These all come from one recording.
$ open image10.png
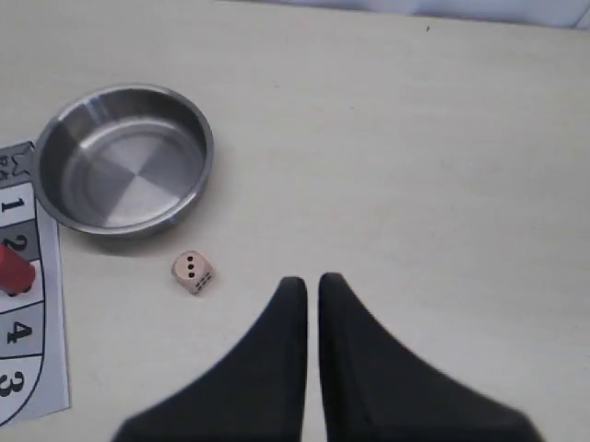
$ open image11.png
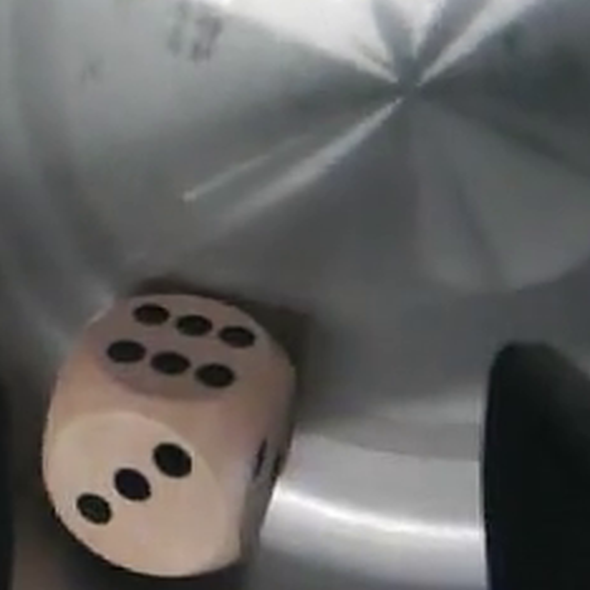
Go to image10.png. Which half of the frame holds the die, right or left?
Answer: Left.
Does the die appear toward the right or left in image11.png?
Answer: Left.
